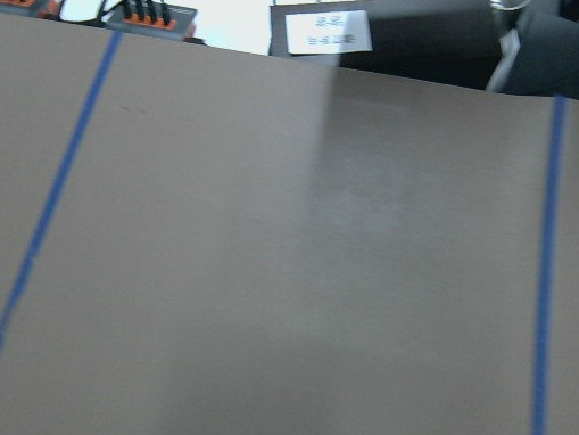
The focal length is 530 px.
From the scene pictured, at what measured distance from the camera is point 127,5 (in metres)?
0.57

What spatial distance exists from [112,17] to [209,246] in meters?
0.32

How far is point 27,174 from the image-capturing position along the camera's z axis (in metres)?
0.45

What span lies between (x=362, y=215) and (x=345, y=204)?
0.66 inches

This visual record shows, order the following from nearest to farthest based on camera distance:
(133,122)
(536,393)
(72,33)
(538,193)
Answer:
(536,393)
(538,193)
(133,122)
(72,33)

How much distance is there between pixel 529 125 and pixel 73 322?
1.328 ft

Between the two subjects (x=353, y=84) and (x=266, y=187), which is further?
(x=353, y=84)

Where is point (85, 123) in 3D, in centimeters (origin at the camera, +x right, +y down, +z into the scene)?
(-18.0, -8.3, 46.3)

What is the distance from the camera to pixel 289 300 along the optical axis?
0.40m

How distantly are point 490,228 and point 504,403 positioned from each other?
13.2 cm

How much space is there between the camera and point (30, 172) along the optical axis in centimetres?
44.8

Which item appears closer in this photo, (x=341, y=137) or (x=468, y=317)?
(x=468, y=317)

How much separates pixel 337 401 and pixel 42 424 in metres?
0.21

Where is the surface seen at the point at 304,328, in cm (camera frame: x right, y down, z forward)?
(1.1, 8.4, 39.6)

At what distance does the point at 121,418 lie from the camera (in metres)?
0.38

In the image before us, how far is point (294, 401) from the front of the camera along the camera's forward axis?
37.7cm

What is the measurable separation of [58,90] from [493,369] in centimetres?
43.3

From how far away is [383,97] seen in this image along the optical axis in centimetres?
46.4

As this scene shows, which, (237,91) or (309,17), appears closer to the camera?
(237,91)

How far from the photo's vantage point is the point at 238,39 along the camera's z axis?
60.7cm

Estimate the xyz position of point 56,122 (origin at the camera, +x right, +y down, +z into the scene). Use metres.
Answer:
(-0.207, -0.084, 0.464)

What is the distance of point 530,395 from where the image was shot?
14.76 inches

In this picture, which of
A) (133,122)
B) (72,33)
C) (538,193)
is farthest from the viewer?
(72,33)
